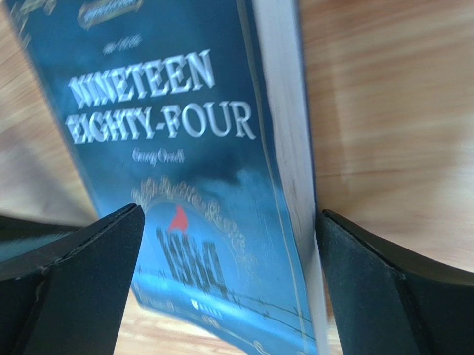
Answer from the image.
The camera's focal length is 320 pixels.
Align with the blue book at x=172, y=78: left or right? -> The side of the gripper that the blue book at x=172, y=78 is on is the left.
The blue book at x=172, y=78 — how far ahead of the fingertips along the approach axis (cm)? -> Along the gripper's pointing direction, the blue book at x=172, y=78 lies ahead of the fingertips by 3.6 centimeters.
